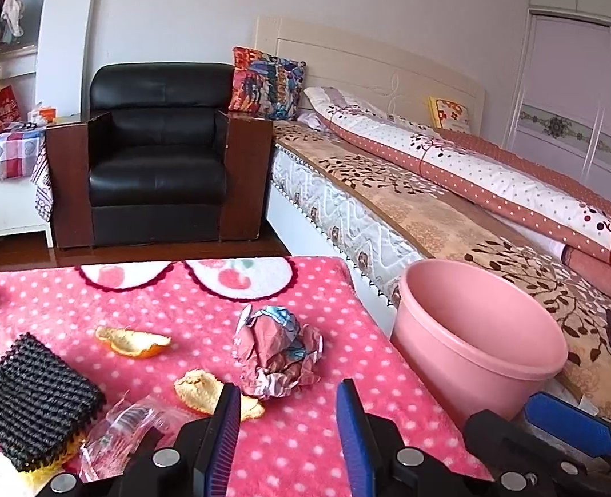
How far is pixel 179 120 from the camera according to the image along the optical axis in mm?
1574

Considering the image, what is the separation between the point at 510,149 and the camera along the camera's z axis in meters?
2.749

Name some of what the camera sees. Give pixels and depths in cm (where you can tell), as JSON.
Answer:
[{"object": "clear plastic wrapper", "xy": [120, 432]}, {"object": "crumpled paper wrapper", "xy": [278, 350], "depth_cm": 25.1}, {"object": "bed", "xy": [486, 222], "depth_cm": 73.1}, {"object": "black armchair", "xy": [158, 158], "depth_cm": 131.5}, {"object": "pink bucket", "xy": [478, 344]}]

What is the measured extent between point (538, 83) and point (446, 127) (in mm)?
1304

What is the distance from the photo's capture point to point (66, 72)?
4.539 feet

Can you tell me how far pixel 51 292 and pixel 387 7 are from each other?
2.397 m

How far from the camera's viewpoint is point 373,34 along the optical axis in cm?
191.9

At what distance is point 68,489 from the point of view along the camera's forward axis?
51 mm

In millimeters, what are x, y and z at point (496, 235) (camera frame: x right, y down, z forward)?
(397, -39, 659)

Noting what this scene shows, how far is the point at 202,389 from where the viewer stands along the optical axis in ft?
0.760

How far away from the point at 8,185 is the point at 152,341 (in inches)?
55.05

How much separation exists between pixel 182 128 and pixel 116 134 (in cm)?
32.7

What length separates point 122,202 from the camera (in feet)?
4.056

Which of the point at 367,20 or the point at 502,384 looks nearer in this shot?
the point at 502,384

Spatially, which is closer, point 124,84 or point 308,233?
point 308,233

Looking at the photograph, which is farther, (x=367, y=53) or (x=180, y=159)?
(x=367, y=53)

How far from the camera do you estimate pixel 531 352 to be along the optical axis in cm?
38.3

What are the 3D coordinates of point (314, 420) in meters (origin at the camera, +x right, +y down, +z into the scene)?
(0.008, 0.124, 0.233)
